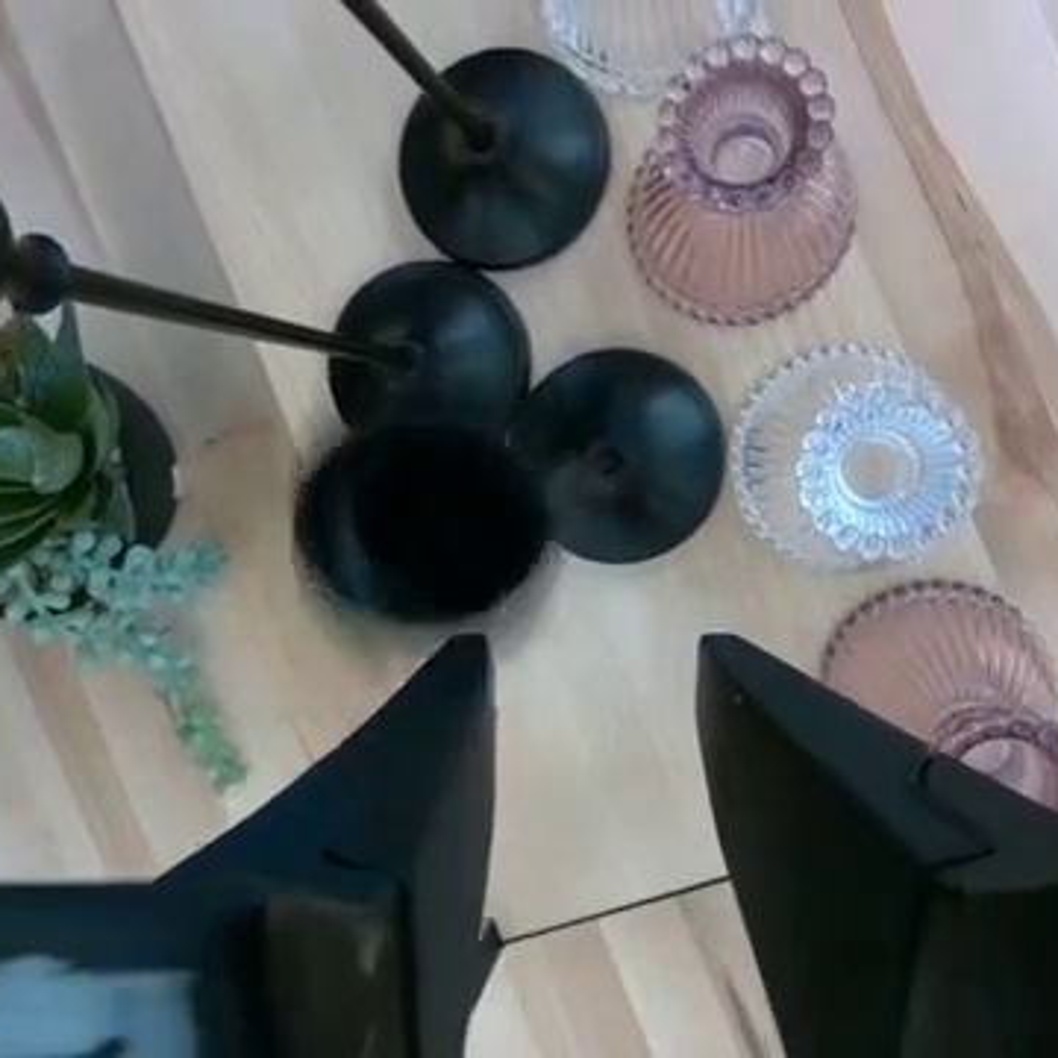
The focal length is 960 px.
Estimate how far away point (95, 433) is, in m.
0.32
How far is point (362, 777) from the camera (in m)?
0.07
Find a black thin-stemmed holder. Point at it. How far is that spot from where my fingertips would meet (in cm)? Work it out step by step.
Where the fingertips would meet: pixel (614, 695), depth ≈ 10.9 cm
Black thin-stemmed holder: pixel (506, 151), depth ≈ 29.5 cm
Forward = object depth − fingertip depth = 29.5 − 10.9 = 18.6 cm
Right of the fingertips ≈ -1.5 cm
Down from the fingertips ≈ -13.6 cm
Straight-line distance = √(forward² + right² + down²) = √(18.6² + (-1.5)² + (-13.6)²) = 23.1 cm
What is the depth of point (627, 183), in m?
0.30
